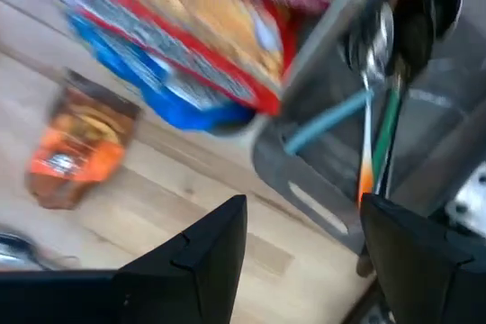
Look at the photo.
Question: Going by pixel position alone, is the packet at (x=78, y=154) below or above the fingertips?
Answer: above

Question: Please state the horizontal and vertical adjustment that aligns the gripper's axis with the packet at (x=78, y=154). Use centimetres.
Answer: 19.8 cm left; 3.4 cm down

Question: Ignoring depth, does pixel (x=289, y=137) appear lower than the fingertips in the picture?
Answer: no

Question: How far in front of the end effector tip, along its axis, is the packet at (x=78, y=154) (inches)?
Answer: 6.2 in

